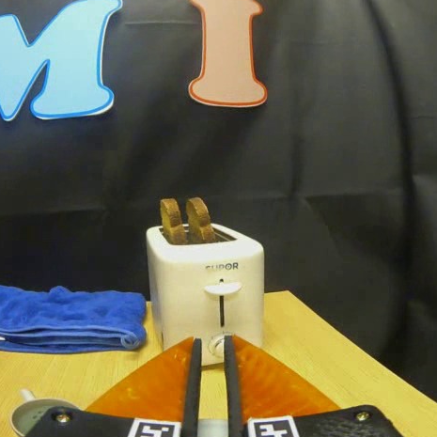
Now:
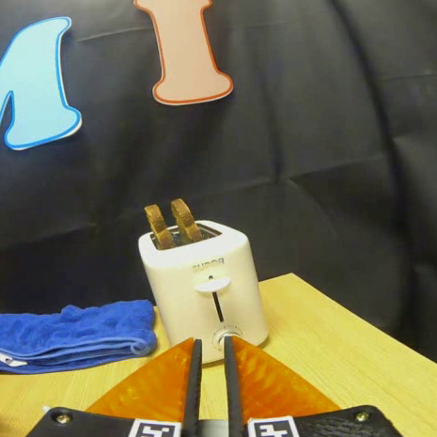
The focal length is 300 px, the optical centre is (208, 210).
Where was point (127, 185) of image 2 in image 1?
[143, 175]
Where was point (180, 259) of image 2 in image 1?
[193, 257]
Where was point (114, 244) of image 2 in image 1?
[119, 232]
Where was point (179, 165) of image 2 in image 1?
[199, 165]
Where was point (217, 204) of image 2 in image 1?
[229, 211]
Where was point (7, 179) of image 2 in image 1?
[24, 147]
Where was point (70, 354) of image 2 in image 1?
[53, 337]
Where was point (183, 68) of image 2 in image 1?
[222, 69]
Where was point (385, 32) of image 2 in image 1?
[426, 70]
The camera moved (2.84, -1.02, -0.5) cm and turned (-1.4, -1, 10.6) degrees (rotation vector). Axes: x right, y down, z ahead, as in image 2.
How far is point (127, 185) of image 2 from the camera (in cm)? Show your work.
In image 1: (143, 175)
Lens distortion: too large to triangulate
Depth by eye ~ 50.5 cm
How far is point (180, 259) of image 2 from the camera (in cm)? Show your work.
In image 1: (193, 257)
Lens distortion: too large to triangulate
Depth by eye ~ 30.3 cm
